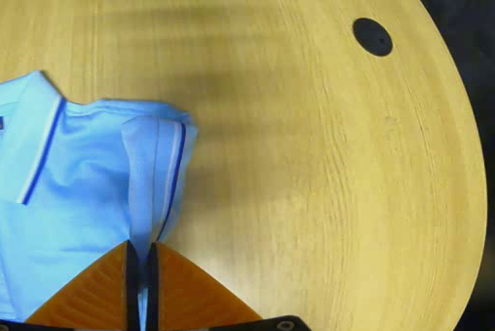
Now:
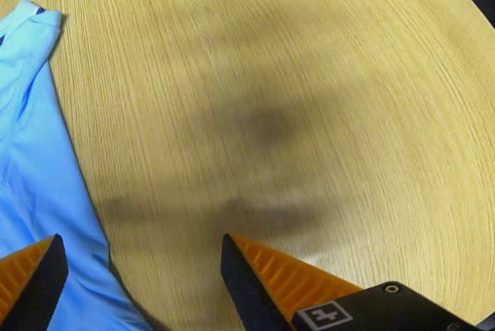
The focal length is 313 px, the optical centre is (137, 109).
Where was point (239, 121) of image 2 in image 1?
hidden
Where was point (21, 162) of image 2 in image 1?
hidden
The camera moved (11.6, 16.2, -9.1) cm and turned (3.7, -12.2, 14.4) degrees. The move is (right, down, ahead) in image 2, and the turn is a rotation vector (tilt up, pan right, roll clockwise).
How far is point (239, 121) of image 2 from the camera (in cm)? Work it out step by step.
Same point in image 1: hidden, so can't triangulate
Depth ≈ 22.4 cm
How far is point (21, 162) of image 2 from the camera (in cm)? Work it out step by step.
Same point in image 1: hidden, so can't triangulate
Depth ≈ 28.0 cm
